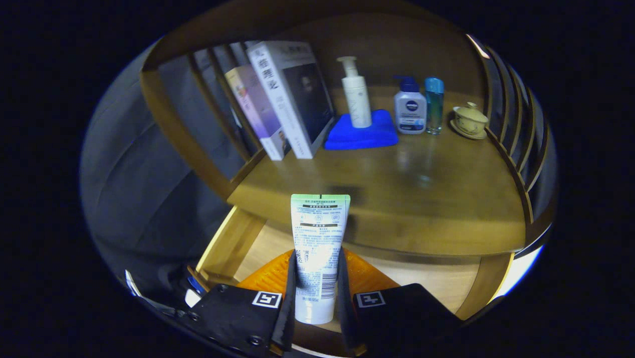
| glossy varnished wooden tabletop position in the image | (x=397, y=199) |
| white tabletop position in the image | not in frame |
| folded blue cloth position in the image | (x=362, y=131) |
